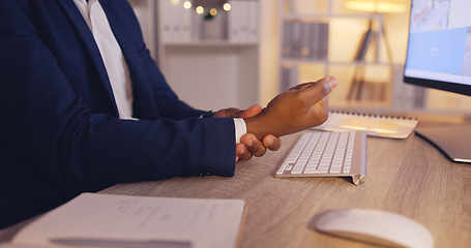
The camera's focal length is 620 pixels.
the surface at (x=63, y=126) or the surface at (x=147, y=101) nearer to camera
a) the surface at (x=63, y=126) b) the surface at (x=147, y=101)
a
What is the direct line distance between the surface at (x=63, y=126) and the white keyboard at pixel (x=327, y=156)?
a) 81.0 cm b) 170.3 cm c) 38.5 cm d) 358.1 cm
c
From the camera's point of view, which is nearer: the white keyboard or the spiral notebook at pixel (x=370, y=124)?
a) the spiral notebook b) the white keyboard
b
